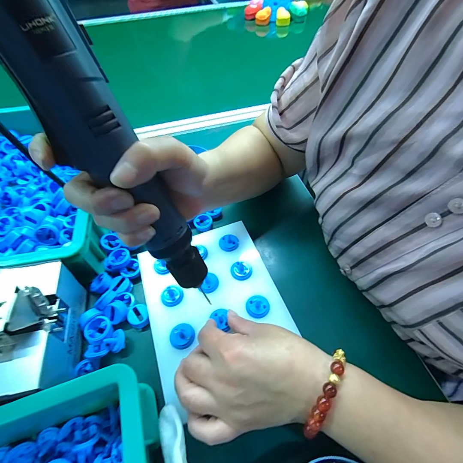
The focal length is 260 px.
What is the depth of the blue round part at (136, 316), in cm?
30.8
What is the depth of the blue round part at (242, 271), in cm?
32.0
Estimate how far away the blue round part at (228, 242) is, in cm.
34.3
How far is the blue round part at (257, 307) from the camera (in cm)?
29.3
